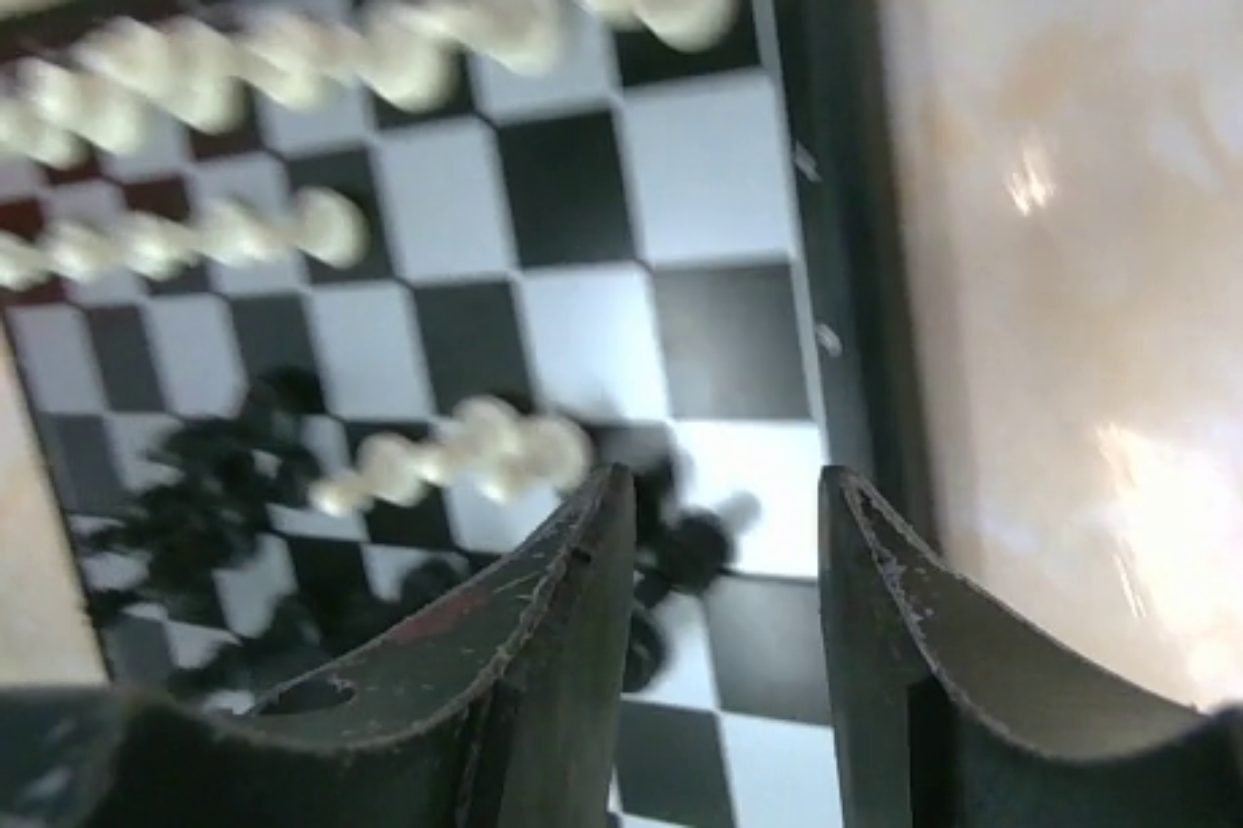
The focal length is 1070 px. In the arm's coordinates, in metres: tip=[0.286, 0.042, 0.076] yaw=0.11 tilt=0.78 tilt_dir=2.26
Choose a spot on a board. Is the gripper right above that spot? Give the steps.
Board: pixel (635, 242)
Going straight down, the gripper lands at: (855, 400)
Gap right in the picture ≈ -0.044 m
Gap up in the picture ≈ 0.026 m
Picture right, in the arm's axes = (cos(yaw), sin(yaw)) = (cos(0.11), sin(0.11)) = (0.994, 0.110)
Picture up, in the arm's axes = (-sin(yaw), cos(yaw)) = (-0.110, 0.994)
Move = gap right · picture right + gap up · picture up = -0.044 · (0.994, 0.110) + 0.026 · (-0.110, 0.994) = (-0.047, 0.021) m
New position = tip + move = (0.286, 0.042) + (-0.047, 0.021) = (0.239, 0.063) m
Distance to move = √((-0.047)² + 0.021²) = 0.051 m
Lined up (within 0.02 m)? 0.051 ≥ 0.02, so no
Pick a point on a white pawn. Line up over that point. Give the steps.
White pawn: pixel (388, 464)
Going straight down, the gripper lands at: (855, 400)
Gap right in the picture ≈ -0.114 m
Gap up in the picture ≈ -0.032 m
Picture right, in the arm's axes = (cos(yaw), sin(yaw)) = (cos(0.11), sin(0.11)) = (0.994, 0.110)
Picture up, in the arm's axes = (-sin(yaw), cos(yaw)) = (-0.110, 0.994)
Move = gap right · picture right + gap up · picture up = -0.114 · (0.994, 0.110) + (-0.032) · (-0.110, 0.994) = (-0.110, -0.044) m
New position = tip + move = (0.286, 0.042) + (-0.110, -0.044) = (0.176, -0.002) m
Distance to move = √((-0.110)² + (-0.044)²) = 0.118 m
Lined up before moving (within 0.02 m)? 0.118 ≥ 0.02, so no
